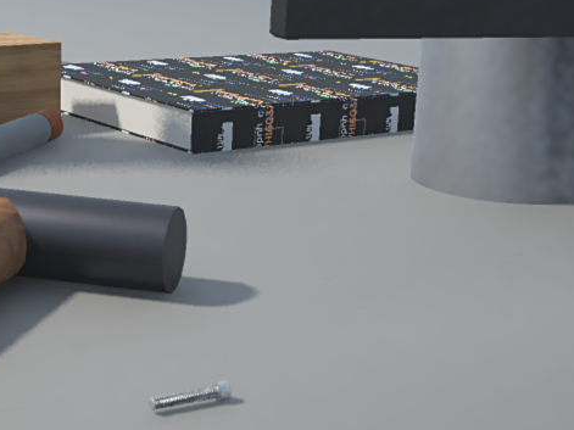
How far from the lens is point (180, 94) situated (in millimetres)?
632

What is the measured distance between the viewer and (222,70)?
2.379ft

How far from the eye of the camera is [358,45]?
1060mm

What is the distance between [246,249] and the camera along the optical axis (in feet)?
1.45

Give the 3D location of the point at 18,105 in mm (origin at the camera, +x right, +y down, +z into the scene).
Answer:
(-130, -53, 616)

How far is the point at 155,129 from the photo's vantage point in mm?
618

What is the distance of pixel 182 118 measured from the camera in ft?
1.97

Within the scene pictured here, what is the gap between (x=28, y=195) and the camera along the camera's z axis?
39.1cm

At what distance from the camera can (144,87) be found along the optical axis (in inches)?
25.54

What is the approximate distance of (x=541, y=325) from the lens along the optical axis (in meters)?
0.38
